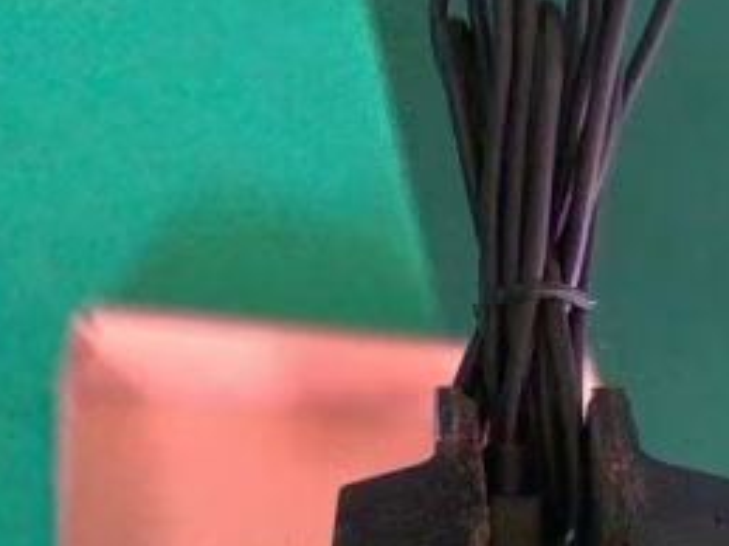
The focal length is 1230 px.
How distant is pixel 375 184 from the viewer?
549 mm

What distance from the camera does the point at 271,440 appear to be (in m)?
0.444

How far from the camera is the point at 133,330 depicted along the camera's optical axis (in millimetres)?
437

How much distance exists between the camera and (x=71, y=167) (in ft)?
1.611

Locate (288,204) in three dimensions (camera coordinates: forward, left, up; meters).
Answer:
(0.523, 0.031, 0.028)

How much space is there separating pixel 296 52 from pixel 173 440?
0.712 feet

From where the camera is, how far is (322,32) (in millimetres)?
589

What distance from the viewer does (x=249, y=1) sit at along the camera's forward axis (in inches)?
22.89

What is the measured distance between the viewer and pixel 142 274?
47.5 cm

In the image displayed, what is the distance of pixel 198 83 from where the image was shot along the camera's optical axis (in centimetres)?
54.1

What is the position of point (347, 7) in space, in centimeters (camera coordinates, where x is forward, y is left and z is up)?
(60.6, 0.7, 12.6)

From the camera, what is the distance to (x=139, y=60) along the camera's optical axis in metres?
0.534

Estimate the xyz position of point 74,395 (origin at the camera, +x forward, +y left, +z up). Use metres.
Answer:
(0.430, 0.099, -0.043)
